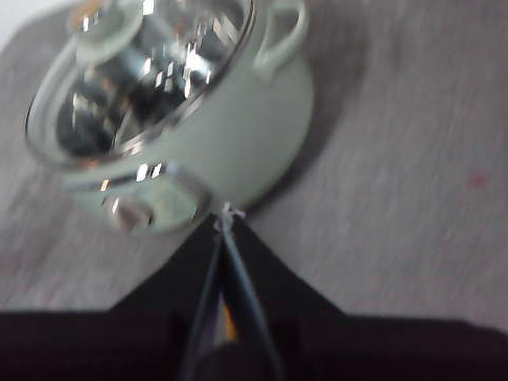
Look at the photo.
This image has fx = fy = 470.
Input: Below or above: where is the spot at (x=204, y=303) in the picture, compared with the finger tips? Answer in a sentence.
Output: In the picture, the spot at (x=204, y=303) is below the finger tips.
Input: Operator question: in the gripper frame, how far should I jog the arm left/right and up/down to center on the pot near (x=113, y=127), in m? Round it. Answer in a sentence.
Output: It's 0.12 m left and 0.11 m down in the gripper's frame.
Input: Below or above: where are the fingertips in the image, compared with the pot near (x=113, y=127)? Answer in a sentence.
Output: In the image, the fingertips are below the pot near (x=113, y=127).
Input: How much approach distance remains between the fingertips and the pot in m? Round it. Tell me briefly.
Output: 0.37 m more.
